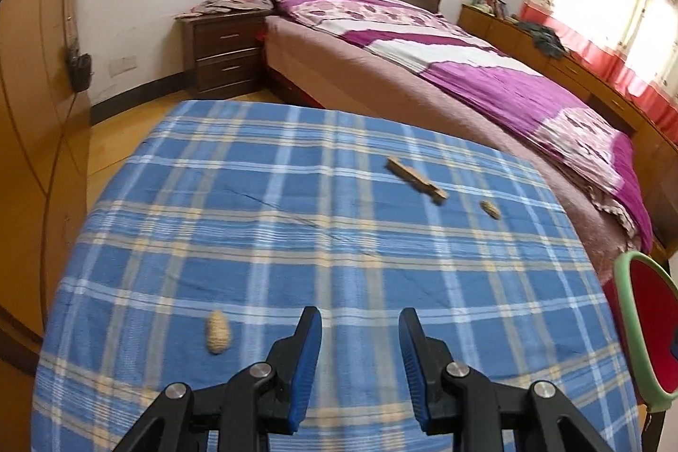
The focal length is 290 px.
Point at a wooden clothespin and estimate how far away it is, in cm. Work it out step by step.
Position in the image: (408, 174)
Opposite edges: (387, 160), (445, 201)
Span in the image = √((445 − 387)² + (201 − 160)²) = 71 px
Physical span ≈ 7.6 cm
Distance = focal length × physical span / span in the image = 290 × 7.6 / 71 = 31.0 cm
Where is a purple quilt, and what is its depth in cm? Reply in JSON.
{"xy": [460, 71], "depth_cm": 84.0}
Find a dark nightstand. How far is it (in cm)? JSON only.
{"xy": [221, 46], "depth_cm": 112.4}
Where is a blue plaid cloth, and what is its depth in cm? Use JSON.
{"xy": [258, 212], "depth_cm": 23.1}
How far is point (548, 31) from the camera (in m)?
1.985
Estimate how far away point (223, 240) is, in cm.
20.7
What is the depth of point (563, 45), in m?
2.050
